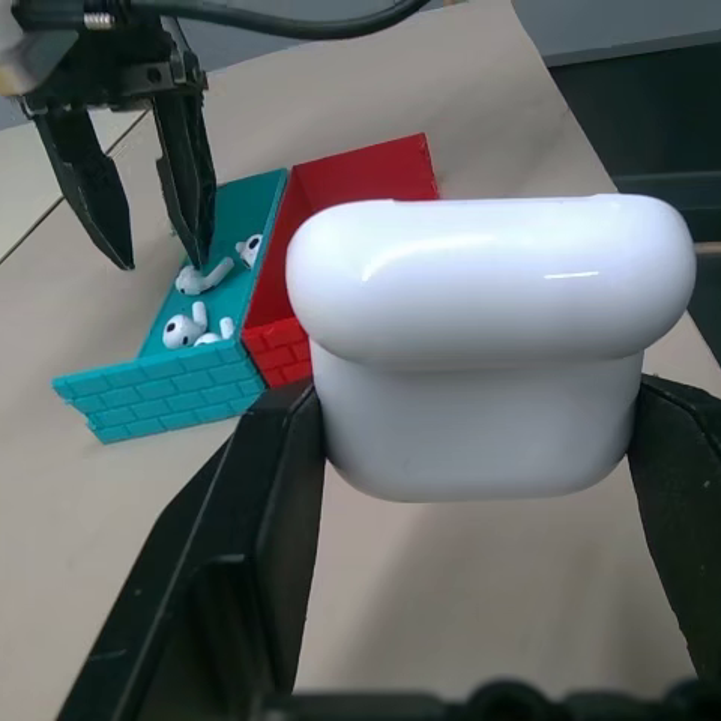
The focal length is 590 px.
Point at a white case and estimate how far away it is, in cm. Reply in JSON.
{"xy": [490, 353], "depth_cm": 7.3}
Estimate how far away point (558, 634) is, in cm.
12.8
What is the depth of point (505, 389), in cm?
8.4
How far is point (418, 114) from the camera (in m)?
0.407
